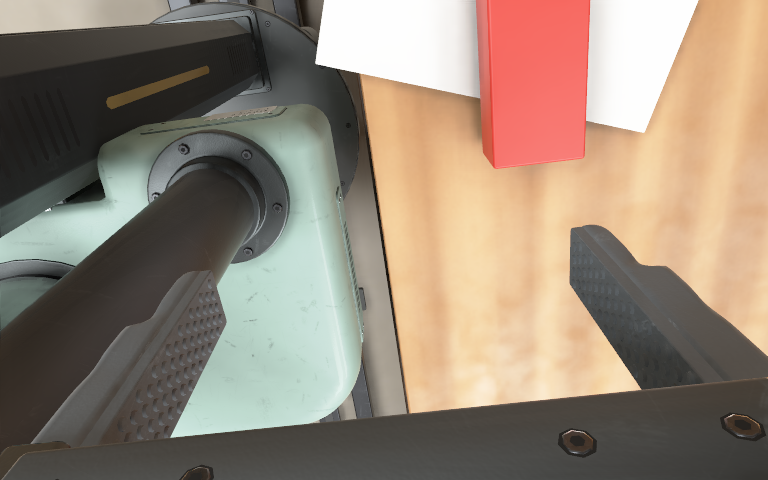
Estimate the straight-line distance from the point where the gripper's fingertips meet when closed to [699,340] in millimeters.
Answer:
87

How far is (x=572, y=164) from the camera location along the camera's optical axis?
35.8cm

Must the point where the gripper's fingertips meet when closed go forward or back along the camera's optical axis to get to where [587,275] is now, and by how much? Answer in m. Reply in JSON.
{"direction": "back", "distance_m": 0.019}

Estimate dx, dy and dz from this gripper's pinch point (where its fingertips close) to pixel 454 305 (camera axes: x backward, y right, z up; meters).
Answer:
(-0.241, 0.053, -0.040)

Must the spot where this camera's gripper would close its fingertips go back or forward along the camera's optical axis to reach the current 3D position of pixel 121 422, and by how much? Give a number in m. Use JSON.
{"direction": "back", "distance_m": 0.059}

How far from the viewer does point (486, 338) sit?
417mm

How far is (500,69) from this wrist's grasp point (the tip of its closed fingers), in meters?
0.18

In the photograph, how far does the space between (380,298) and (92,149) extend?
959 millimetres

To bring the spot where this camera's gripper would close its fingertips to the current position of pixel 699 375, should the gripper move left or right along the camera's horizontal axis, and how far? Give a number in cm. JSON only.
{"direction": "right", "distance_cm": 5.4}

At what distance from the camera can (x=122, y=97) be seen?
37.9cm

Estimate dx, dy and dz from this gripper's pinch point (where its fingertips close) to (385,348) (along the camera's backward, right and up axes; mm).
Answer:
(-1151, 1, -264)

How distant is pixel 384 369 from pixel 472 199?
3.415 ft

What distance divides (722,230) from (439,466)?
39.8 centimetres

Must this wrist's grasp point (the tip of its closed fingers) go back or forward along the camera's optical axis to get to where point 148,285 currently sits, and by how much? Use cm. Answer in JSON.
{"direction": "forward", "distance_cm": 2.8}

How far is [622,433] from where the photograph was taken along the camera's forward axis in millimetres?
67

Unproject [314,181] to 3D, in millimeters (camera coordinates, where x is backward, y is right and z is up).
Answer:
(-336, -45, 38)

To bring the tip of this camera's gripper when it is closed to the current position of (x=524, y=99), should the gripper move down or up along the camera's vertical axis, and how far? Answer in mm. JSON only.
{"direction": "up", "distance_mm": 92}

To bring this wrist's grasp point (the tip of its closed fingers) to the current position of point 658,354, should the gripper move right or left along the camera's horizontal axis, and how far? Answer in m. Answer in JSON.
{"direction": "right", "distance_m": 0.055}

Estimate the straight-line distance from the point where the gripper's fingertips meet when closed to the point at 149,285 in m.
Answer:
0.09

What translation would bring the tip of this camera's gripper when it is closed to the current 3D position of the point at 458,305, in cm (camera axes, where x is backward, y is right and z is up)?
(-24.1, 5.6, -4.0)
